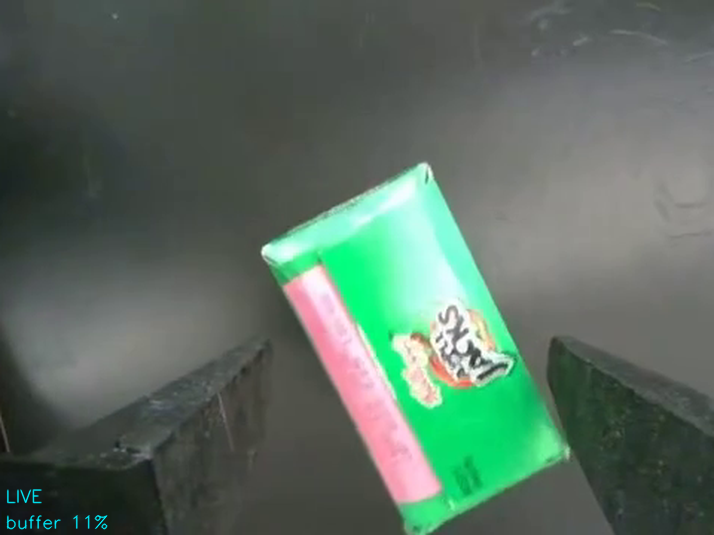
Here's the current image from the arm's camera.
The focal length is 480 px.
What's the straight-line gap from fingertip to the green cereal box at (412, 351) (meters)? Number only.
0.005

